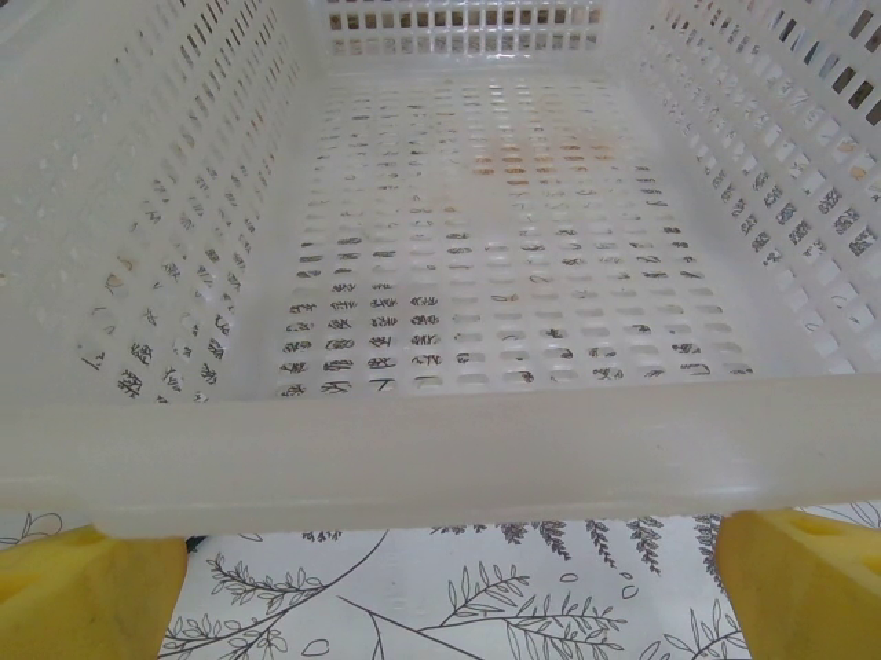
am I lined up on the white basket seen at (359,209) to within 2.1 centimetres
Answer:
No.
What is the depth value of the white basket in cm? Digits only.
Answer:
25.0
